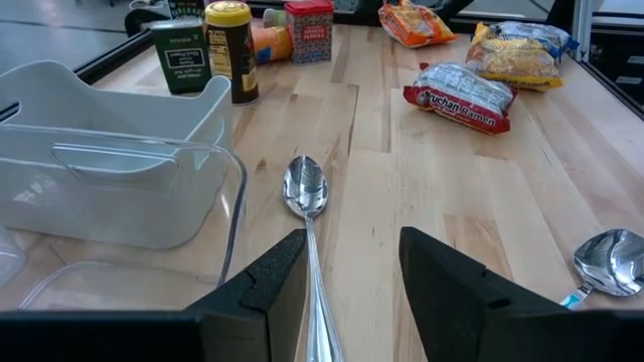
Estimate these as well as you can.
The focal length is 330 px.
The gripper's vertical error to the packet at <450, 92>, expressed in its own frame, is 28 mm up.
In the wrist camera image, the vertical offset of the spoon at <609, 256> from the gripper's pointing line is 71 mm down.
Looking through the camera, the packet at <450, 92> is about 373 mm away.
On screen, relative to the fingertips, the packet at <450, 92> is higher.
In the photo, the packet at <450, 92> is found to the right of the gripper.
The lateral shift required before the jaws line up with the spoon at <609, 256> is 191 mm right.
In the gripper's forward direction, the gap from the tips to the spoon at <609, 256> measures 101 mm.
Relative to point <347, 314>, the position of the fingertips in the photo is higher.
